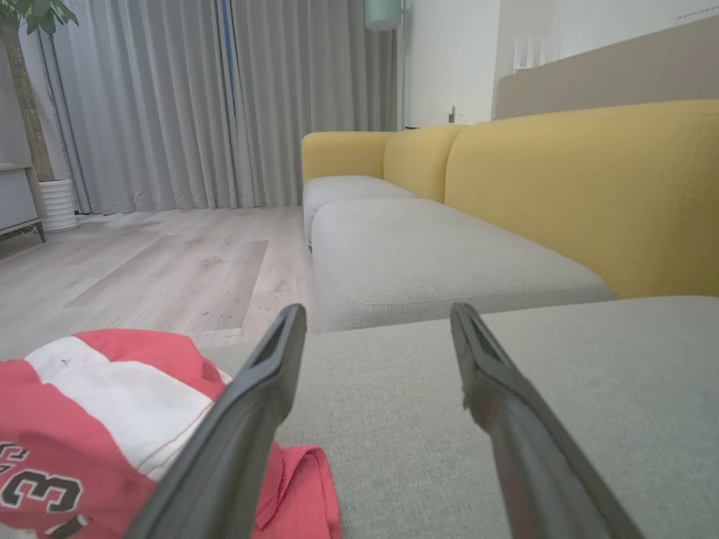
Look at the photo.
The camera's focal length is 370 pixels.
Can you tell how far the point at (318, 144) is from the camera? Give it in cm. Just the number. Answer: 270.1
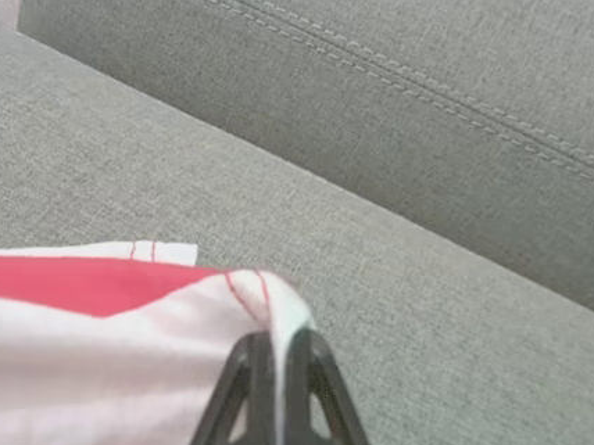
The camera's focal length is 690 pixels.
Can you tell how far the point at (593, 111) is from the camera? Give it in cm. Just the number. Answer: 31.0
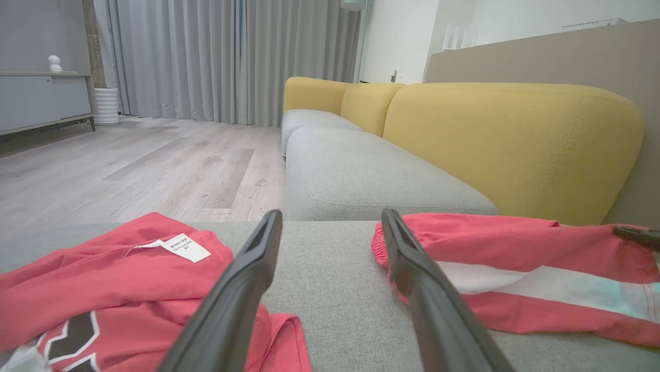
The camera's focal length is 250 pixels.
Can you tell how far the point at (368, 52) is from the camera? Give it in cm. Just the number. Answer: 284.4
